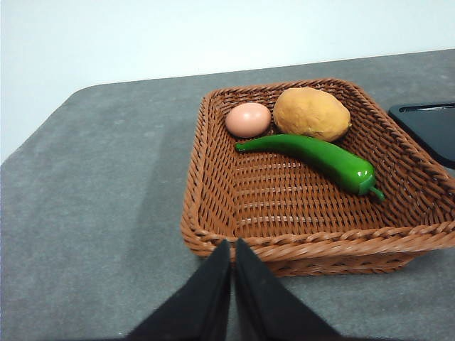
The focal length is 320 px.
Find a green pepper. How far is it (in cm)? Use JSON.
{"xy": [320, 156], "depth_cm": 31.9}
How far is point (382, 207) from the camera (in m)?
0.284
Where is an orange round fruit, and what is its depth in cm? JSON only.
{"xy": [312, 114], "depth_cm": 35.8}
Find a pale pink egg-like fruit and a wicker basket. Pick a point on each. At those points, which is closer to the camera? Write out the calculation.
Pale pink egg-like fruit: at (249, 119), depth ≈ 39.7 cm
Wicker basket: at (212, 212), depth ≈ 25.7 cm
Comparison: 25.7 < 39.7
Closer: wicker basket
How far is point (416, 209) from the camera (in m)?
0.248
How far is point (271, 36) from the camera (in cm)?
67.1
